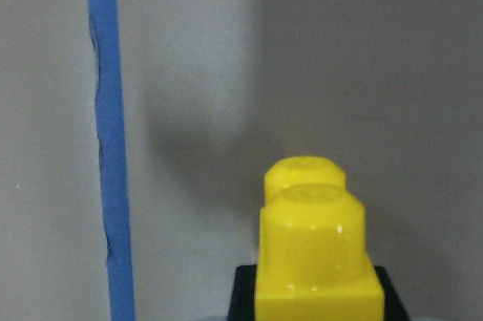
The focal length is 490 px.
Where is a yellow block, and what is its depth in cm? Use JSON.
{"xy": [320, 297], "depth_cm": 12.3}
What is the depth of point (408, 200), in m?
0.183
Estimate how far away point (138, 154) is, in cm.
18.0
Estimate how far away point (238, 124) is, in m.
0.176
